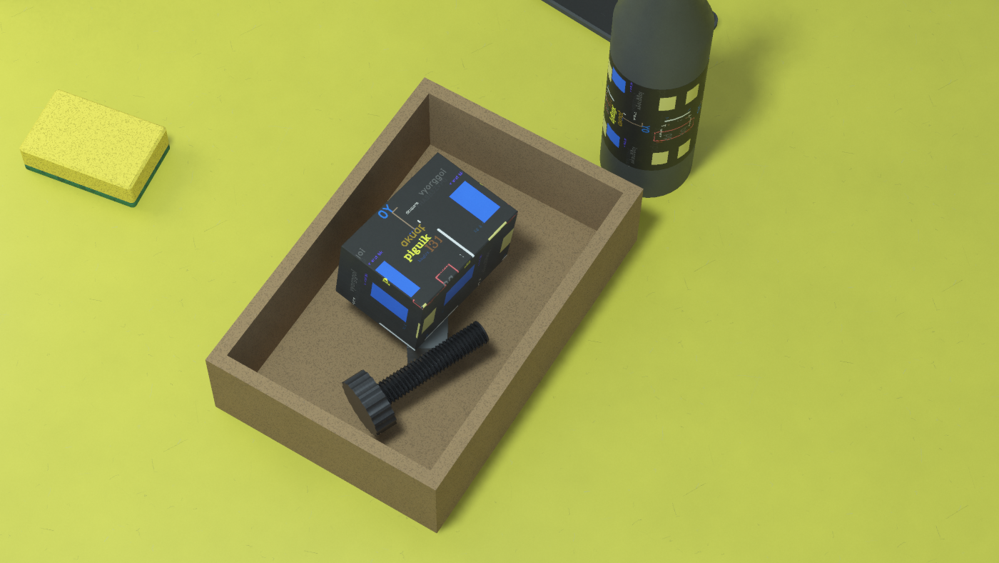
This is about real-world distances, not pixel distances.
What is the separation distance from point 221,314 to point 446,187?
8.28 inches

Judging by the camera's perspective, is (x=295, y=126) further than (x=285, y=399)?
Yes

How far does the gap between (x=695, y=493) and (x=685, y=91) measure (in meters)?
0.303

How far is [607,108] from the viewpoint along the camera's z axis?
5.556ft

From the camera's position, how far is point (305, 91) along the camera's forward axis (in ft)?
5.917

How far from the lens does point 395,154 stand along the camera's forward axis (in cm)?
171.1

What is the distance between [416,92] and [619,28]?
19.3 cm

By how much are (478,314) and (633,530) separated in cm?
21.6

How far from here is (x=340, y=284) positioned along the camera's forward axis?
1643mm

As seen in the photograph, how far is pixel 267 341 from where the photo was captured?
165.3cm

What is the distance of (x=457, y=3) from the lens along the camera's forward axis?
6.075ft

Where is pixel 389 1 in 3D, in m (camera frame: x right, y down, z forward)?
(-0.094, -0.239, 1.852)

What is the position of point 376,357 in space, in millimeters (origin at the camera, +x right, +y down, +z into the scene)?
(-95, 59, 1673)

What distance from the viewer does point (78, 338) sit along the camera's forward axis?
1.682 meters

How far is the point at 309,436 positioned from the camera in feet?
5.223
